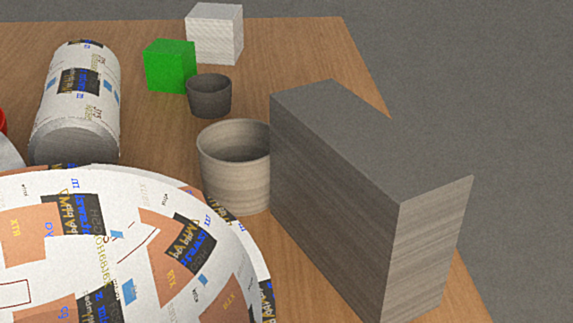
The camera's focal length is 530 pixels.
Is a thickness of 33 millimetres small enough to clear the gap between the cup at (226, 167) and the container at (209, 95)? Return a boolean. true
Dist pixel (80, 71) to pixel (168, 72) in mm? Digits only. 89
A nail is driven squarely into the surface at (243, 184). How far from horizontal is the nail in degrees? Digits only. 2
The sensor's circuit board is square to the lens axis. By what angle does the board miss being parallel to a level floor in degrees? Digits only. 55
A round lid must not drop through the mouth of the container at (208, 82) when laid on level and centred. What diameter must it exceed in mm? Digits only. 34
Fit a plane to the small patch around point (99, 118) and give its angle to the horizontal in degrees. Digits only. 43
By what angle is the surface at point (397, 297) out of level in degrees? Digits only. 90
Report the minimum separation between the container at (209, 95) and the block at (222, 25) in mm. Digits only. 67
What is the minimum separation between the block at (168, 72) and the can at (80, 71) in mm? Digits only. 20
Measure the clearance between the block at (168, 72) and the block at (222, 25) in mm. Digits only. 33
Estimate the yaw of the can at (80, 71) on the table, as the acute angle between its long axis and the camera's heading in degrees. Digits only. 15
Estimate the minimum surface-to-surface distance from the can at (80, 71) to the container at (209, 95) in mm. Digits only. 50
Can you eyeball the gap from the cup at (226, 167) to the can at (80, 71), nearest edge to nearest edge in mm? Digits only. 53
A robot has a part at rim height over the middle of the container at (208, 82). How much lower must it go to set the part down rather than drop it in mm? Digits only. 20
